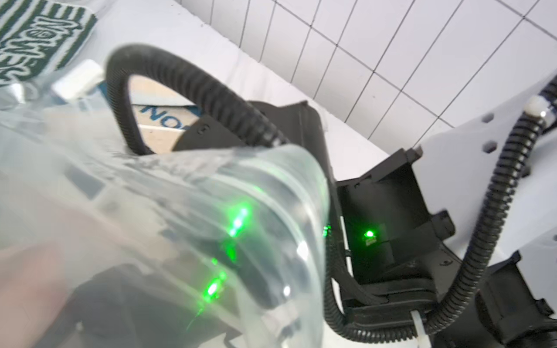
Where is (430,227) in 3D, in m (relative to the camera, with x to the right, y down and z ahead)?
(0.070, 0.023, 0.130)

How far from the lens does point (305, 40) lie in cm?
57.6

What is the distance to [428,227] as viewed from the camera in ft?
0.428

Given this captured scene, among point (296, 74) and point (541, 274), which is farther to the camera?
point (296, 74)

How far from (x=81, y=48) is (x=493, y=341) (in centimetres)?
61.3

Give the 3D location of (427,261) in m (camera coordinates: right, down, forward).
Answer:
(0.069, 0.038, 0.130)

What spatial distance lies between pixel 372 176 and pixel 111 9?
1.814ft

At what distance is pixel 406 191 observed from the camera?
0.153 m

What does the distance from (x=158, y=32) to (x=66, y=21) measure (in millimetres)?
141

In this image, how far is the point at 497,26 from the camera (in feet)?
1.422

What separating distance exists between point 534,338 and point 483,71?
1.224ft

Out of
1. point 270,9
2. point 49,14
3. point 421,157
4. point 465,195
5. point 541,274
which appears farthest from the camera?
point 270,9

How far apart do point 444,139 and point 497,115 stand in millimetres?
22

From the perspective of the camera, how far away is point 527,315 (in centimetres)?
24.3

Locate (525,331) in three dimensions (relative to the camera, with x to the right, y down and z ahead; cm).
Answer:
(22.6, 13.5, 24.5)

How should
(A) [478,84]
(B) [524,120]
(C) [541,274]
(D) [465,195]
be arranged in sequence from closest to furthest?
(B) [524,120], (D) [465,195], (C) [541,274], (A) [478,84]

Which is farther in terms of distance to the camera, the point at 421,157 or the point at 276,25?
the point at 276,25

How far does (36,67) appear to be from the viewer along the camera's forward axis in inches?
14.02

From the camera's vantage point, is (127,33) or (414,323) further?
(127,33)

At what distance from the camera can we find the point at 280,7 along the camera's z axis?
0.570 metres

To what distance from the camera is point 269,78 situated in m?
0.577

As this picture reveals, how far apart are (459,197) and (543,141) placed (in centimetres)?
3.4

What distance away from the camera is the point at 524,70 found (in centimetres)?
43.9
